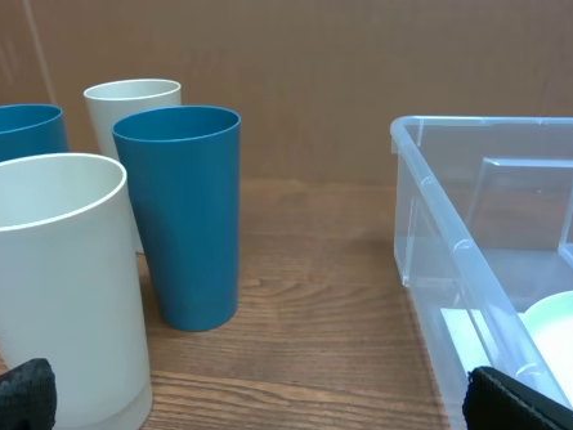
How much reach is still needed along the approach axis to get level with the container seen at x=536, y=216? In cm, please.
31.1
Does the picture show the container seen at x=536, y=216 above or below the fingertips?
above
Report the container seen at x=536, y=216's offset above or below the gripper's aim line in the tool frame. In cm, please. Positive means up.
-9.6
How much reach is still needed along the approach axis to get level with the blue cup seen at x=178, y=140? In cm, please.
18.3
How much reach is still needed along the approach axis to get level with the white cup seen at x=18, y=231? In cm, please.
8.0
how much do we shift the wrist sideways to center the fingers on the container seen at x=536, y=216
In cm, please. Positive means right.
27.2
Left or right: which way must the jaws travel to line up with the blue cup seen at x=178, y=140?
left
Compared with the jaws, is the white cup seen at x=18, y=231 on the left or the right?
left
